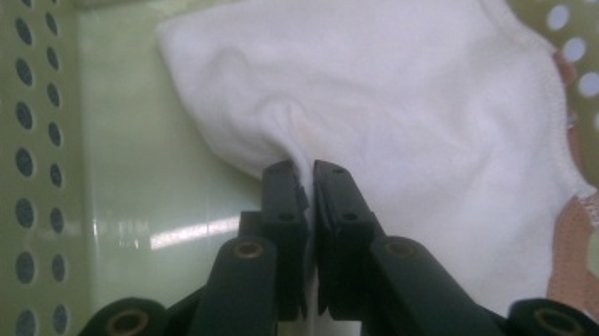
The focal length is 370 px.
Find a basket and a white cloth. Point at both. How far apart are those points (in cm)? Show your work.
Basket: pixel (69, 185), depth ≈ 12.7 cm
White cloth: pixel (372, 69), depth ≈ 14.3 cm
Gap in the image plane ≈ 12.0 cm
Depth gap = 14.3 - 12.7 = 1.6 cm
Straight-line distance = √(gap in the image plane² + depth gap²) = √(12.0² + 1.6²) = 12.1 cm
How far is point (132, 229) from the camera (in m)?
0.136
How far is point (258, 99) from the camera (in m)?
0.121
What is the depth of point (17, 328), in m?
0.090
